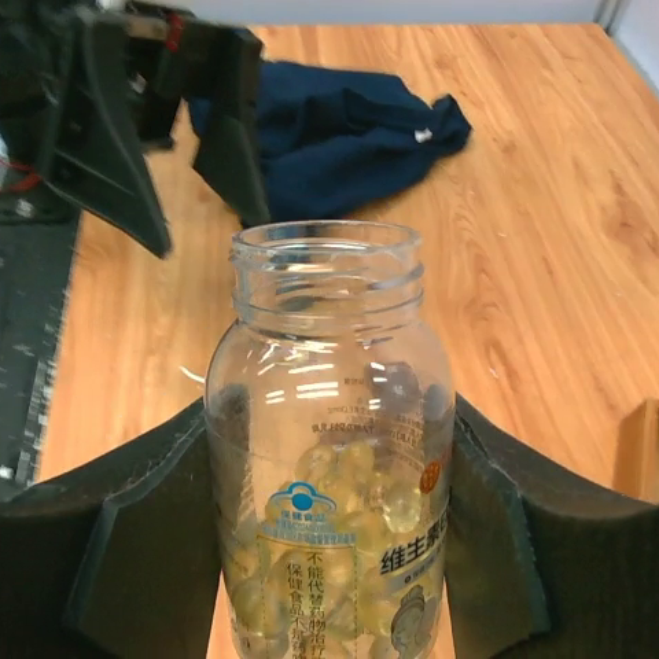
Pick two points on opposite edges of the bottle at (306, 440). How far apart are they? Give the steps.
True size ~ 4.5 cm
Edges: (210, 440), (451, 440)
Size in the image = 451 - 210 = 241 px
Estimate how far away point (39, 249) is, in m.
0.485
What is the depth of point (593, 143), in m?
0.644
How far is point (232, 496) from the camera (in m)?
0.098
